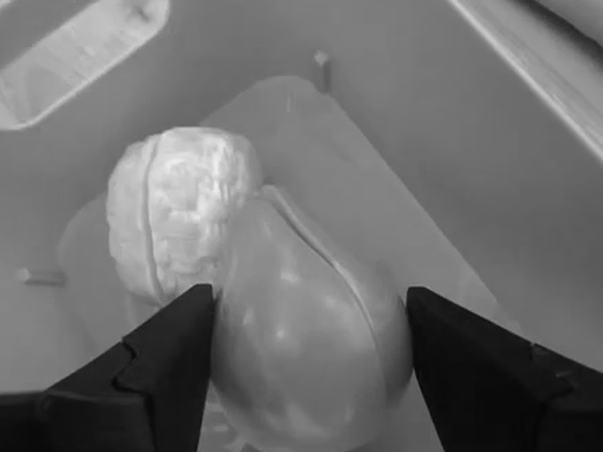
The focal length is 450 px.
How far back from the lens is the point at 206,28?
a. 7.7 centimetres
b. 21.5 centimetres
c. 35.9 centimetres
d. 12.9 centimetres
d
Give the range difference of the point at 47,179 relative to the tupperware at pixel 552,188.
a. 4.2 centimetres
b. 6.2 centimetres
a
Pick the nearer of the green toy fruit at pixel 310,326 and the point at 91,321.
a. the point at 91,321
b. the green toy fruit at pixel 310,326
b
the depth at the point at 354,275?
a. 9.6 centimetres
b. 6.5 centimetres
a
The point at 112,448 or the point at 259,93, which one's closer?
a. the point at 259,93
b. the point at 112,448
b
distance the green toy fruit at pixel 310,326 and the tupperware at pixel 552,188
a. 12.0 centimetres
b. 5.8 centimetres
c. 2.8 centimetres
b
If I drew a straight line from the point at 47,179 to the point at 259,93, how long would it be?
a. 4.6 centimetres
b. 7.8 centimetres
b
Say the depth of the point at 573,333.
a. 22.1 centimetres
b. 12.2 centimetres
b
